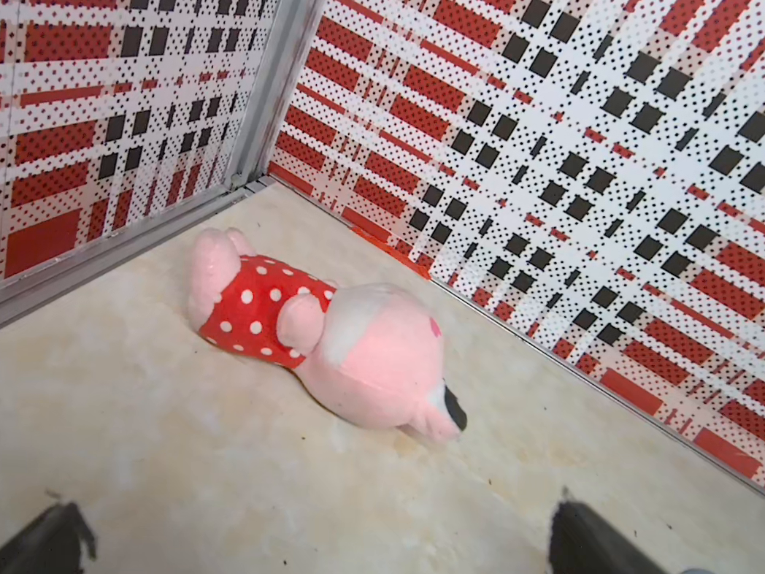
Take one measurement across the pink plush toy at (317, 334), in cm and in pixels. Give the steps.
Physical size ≈ 17.2 cm
Endpoints: (189, 289), (443, 379)
Size in the image = √((443 − 189)² + (379 − 289)²) = 269 px
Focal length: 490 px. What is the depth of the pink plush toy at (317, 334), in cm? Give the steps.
Distance from the camera = focal length × physical size / size in the image = 490 × 17.2 / 269 = 31.3 cm
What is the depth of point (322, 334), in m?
0.316
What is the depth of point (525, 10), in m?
0.486
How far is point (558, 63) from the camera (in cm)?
49.2
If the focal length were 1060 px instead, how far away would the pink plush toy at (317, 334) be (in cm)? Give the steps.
Distance from the camera = focal length × physical size / size in the image = 1060 × 17.2 / 269 = 67.8 cm
